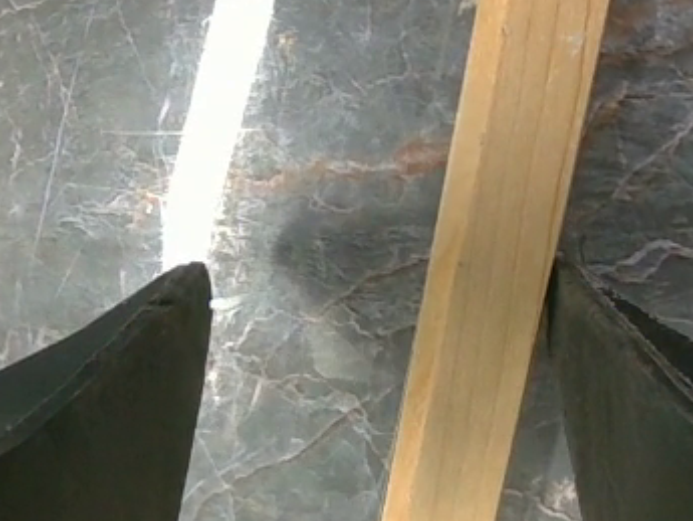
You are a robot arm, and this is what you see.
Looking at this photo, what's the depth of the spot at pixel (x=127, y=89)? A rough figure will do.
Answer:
17 cm
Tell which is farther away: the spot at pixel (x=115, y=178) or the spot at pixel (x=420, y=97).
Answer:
the spot at pixel (x=115, y=178)
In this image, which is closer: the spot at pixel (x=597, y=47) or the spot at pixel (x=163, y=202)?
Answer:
the spot at pixel (x=597, y=47)
